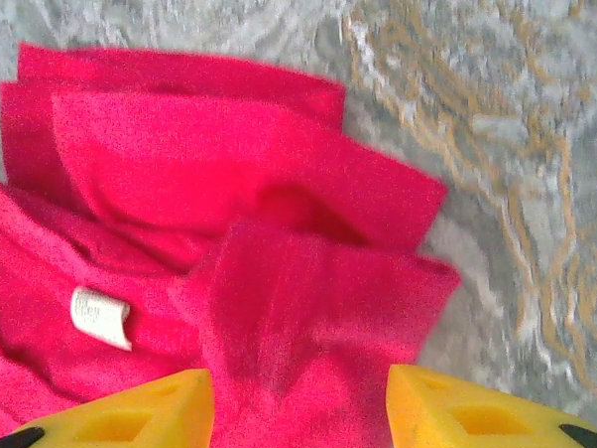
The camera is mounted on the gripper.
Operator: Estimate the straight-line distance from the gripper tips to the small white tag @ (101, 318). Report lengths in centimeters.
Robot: 8.6 cm.
